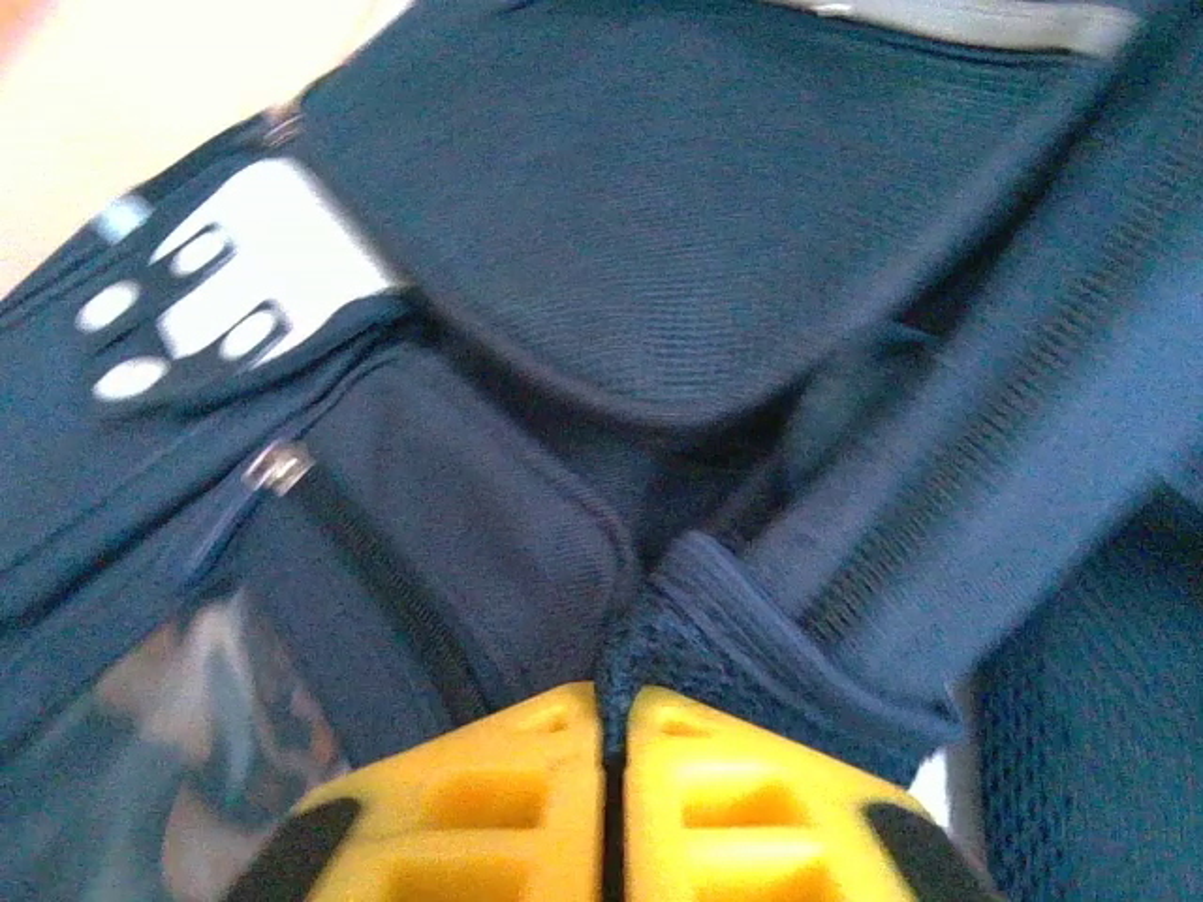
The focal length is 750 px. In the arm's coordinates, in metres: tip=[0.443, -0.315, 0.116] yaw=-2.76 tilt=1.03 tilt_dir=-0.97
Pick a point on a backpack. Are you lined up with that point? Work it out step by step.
Backpack: pixel (361, 346)
Where the gripper would land if it went straight down: (628, 736)
Error right in the picture ~ -0.079 m
Error up in the picture ~ 0.104 m
Picture right, in the arm's axes = (cos(yaw), sin(yaw)) = (cos(-2.76), sin(-2.76)) = (-0.928, -0.372)
Picture up, in the arm's axes = (-sin(yaw), cos(yaw)) = (0.372, -0.928)
Move = error right * picture right + error up * picture up = -0.079 * (-0.928, -0.372) + 0.104 * (0.372, -0.928) = (0.112, -0.067) m
Goal = tip + move = (0.443, -0.315) + (0.112, -0.067) = (0.555, -0.382) m
Distance to move = sqrt(0.112**2 + (-0.067)**2) = 0.131 m
Lined up (within 0.02 m)? 0.131 >= 0.02, so no
